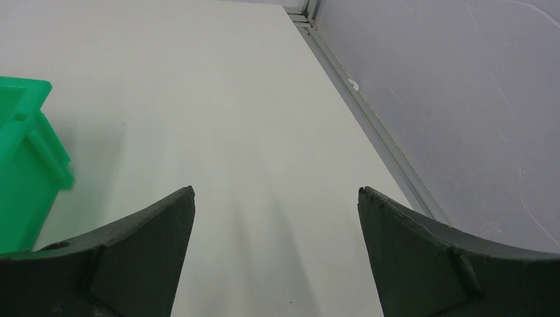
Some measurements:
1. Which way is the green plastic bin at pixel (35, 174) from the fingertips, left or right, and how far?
left 0.156 m
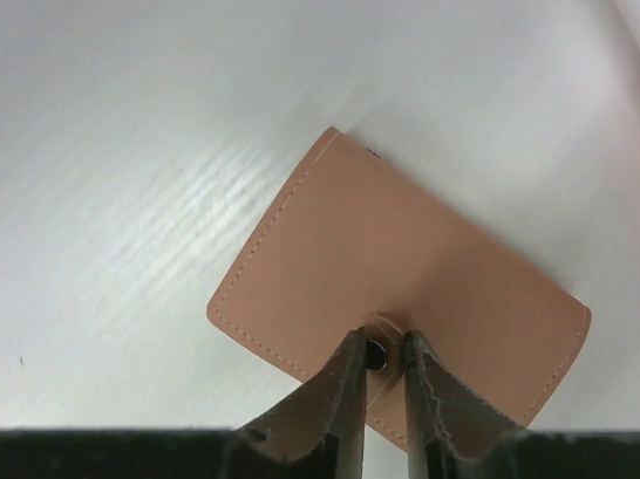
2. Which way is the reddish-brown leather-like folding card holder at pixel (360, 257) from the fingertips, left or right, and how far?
left 0.008 m
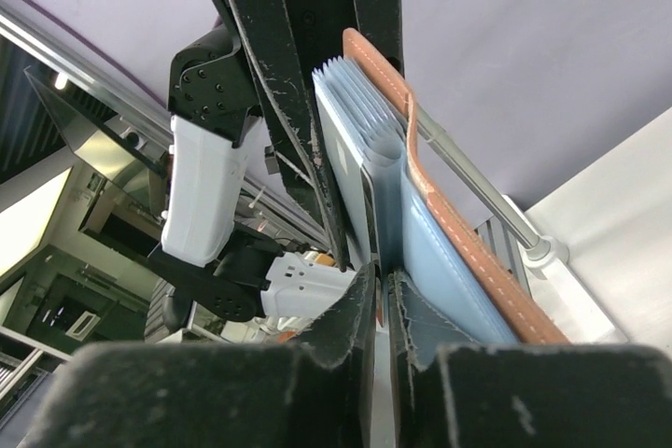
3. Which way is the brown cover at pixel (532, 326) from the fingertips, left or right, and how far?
right 0.034 m
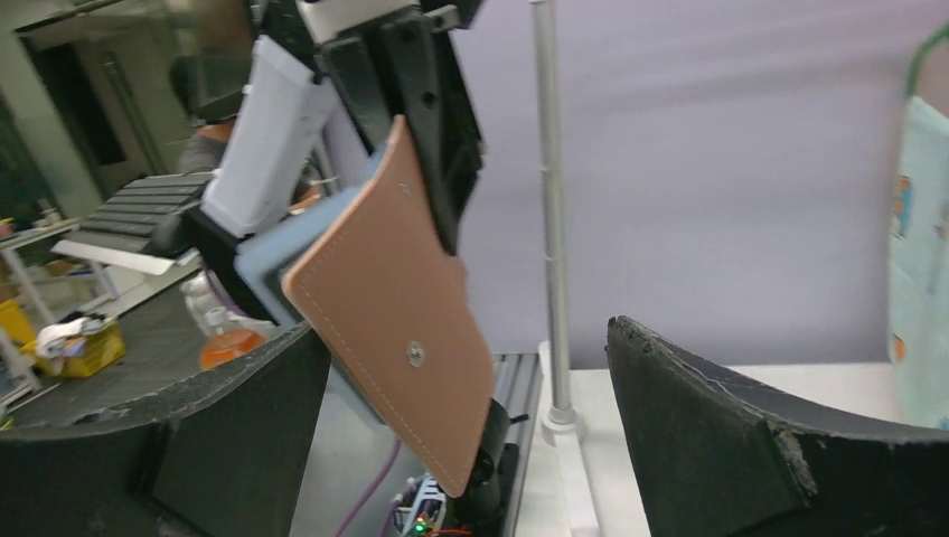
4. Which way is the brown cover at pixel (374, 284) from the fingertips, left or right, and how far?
left 0.030 m
